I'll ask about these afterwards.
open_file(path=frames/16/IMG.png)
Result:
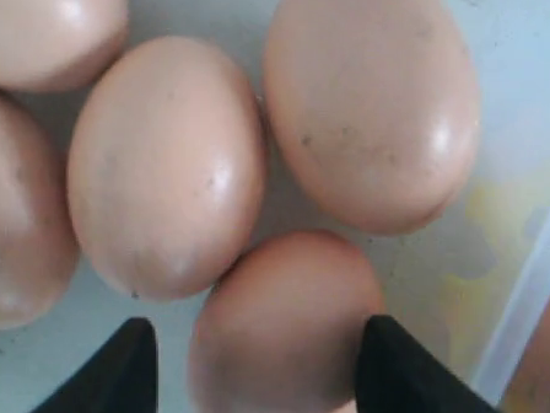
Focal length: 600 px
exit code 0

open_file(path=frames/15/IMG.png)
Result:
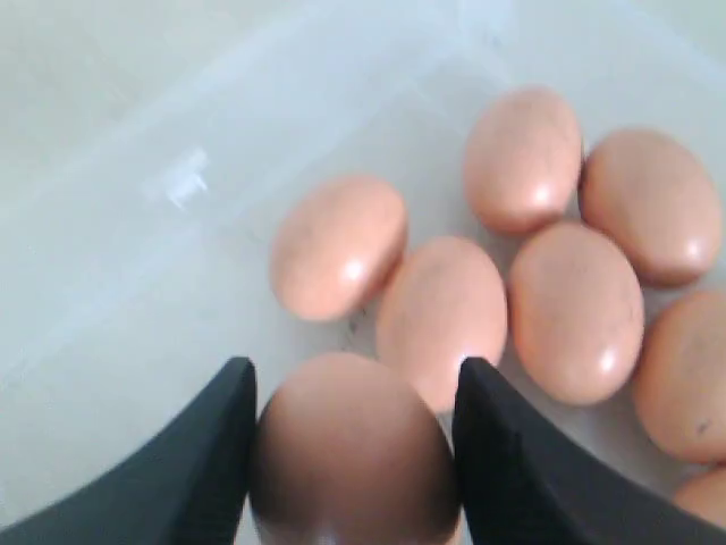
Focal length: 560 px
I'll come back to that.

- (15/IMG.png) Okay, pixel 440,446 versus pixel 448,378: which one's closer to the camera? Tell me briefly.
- Closer: pixel 440,446
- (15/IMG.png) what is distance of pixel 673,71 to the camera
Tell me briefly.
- 26.9 cm or so.
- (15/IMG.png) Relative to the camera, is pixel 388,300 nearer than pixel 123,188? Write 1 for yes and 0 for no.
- 1
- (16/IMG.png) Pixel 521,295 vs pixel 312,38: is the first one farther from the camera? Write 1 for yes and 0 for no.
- 1
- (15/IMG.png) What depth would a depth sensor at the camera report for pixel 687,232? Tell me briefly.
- 19.2 cm.
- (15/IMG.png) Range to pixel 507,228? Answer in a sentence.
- The camera is 21.0 cm from pixel 507,228.
